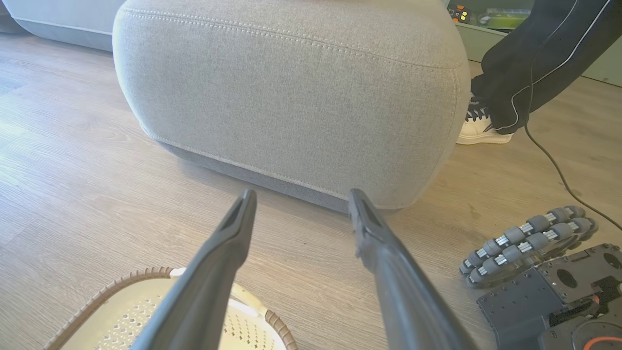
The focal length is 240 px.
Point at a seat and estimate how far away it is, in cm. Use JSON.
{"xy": [291, 96], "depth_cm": 31.0}
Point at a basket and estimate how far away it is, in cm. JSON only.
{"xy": [126, 279], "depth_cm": 24.5}
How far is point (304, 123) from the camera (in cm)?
32.6
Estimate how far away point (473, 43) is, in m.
1.33
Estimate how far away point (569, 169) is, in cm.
73.6
